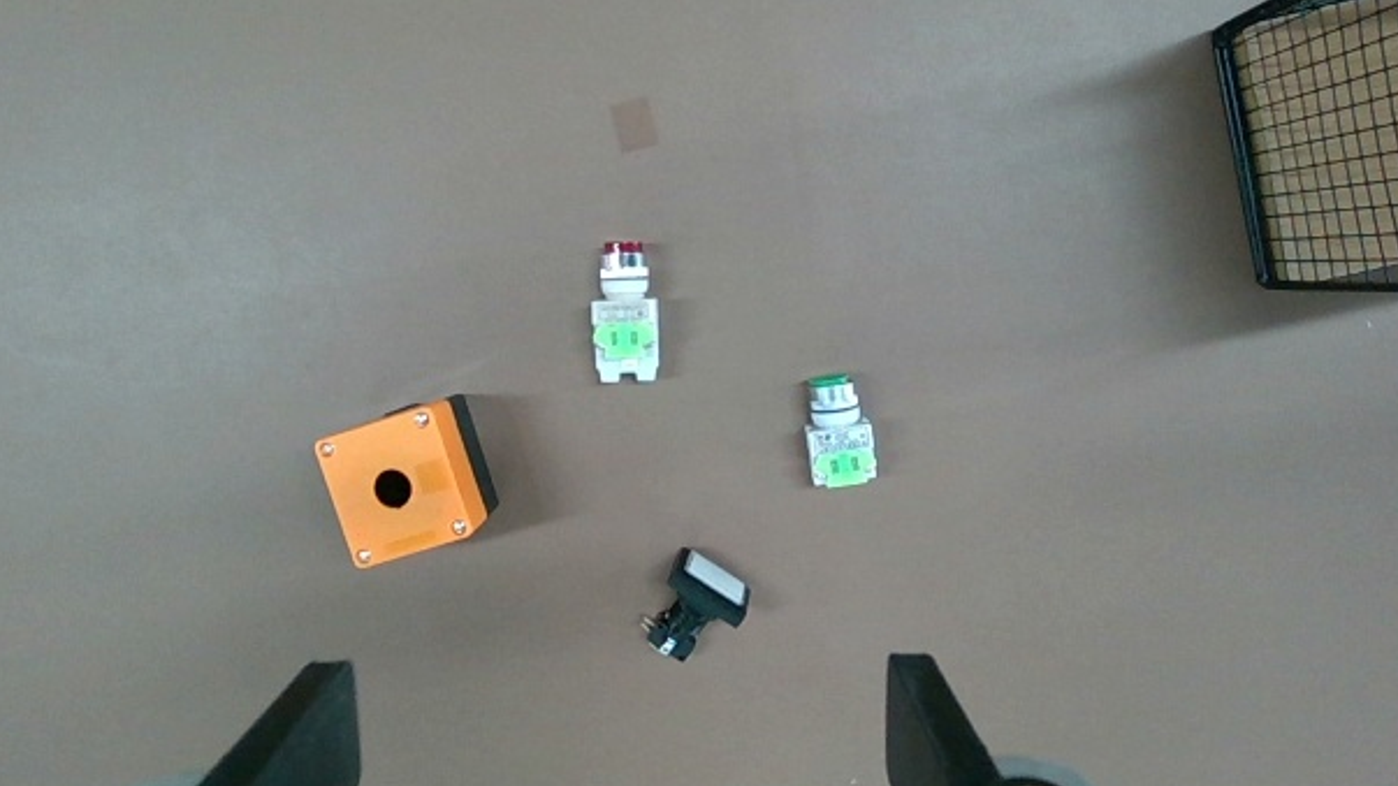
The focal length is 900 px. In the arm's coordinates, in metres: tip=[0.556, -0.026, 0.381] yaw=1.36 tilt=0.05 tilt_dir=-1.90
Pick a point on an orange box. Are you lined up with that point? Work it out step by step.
Orange box: pixel (411, 490)
Where the gripper would land: (702, 389)
Offset right in the image ≈ -0.162 m
Offset up in the image ≈ -0.048 m
Image right, in the arm's axes = (cos(yaw), sin(yaw)) = (cos(1.36), sin(1.36)) = (0.209, 0.978)
Image up, in the arm's axes = (-sin(yaw), cos(yaw)) = (-0.978, 0.209)
Move = offset right · image right + offset up · image up = -0.162 · (0.209, 0.978) + (-0.048) · (-0.978, 0.209) = (0.013, -0.168) m
Goal = tip + move = (0.556, -0.026) + (0.013, -0.168) = (0.569, -0.194) m
Distance to move = √(0.013² + (-0.168)²) = 0.169 m
Lined up (within 0.02 m)? 0.169 ≥ 0.02, so no
